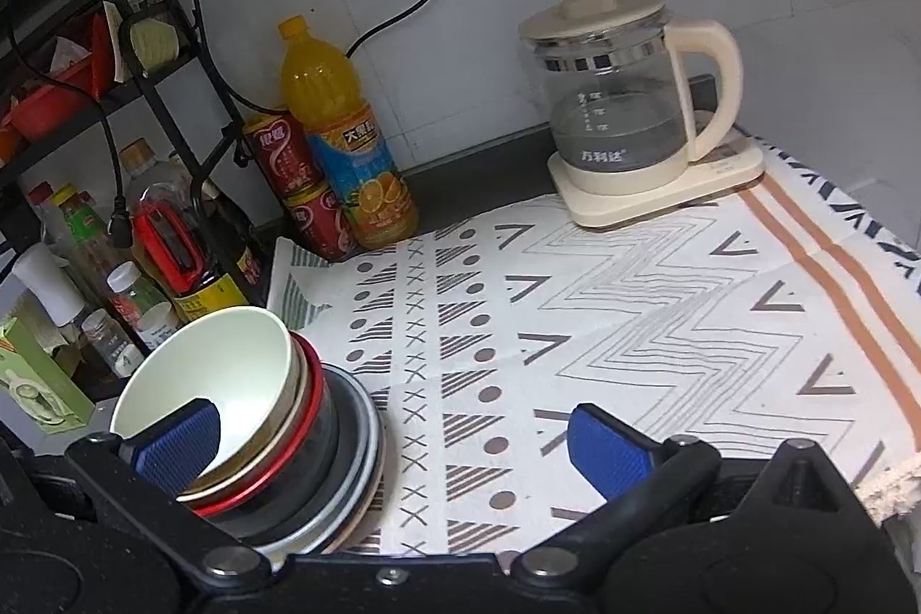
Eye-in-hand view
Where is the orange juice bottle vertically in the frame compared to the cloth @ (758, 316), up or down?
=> Up
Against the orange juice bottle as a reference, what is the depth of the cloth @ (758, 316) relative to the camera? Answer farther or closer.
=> Closer
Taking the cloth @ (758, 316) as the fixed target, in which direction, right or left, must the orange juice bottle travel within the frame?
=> Right
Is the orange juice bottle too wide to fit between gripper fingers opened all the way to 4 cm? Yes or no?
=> Yes
